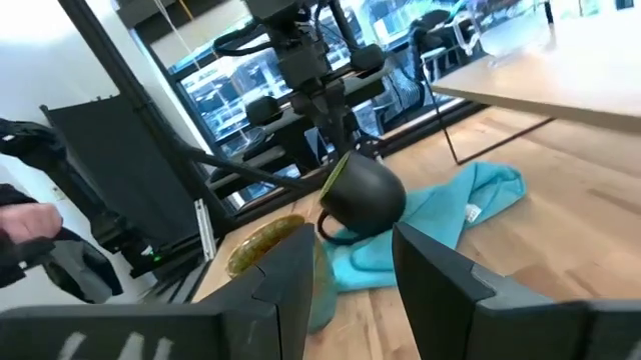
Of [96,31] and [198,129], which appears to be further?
[198,129]

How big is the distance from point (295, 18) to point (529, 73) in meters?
0.27

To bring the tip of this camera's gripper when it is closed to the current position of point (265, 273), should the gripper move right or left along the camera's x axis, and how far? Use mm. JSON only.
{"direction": "left", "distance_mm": 23}

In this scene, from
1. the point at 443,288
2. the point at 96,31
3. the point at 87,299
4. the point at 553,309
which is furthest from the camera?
the point at 87,299

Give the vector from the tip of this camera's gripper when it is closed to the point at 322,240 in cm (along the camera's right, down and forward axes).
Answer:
(-1.7, 7.8, 40.9)

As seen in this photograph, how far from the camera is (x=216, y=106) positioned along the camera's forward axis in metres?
3.54

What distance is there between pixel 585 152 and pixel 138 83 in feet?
2.67

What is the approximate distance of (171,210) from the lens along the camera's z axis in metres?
3.04

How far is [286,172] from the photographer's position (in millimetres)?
1134

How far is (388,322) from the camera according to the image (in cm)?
32.9

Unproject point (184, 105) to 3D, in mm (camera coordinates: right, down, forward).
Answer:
(-1549, -819, 3531)

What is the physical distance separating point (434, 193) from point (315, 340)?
24.3 centimetres

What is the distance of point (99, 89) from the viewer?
10.646 feet

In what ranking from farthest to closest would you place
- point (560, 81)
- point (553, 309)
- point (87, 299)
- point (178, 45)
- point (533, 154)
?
point (178, 45), point (87, 299), point (533, 154), point (560, 81), point (553, 309)

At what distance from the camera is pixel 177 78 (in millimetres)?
3448

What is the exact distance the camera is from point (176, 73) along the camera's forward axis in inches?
134.91

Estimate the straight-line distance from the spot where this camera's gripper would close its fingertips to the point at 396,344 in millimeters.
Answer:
241

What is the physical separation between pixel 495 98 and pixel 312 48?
212 millimetres

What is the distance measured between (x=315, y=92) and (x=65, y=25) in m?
3.96

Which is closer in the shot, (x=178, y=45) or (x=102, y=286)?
(x=102, y=286)

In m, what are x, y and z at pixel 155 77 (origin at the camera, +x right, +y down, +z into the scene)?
(-1.799, -1.085, 3.393)

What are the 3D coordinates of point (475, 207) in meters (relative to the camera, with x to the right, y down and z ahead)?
(0.186, 0.034, 0.404)

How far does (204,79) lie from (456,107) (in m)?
3.27

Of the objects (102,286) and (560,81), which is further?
(102,286)

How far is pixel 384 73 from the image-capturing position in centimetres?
106.1

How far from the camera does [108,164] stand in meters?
2.78

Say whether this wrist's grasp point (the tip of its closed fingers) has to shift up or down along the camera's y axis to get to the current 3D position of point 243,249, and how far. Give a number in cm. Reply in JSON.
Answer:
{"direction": "down", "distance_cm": 6.3}
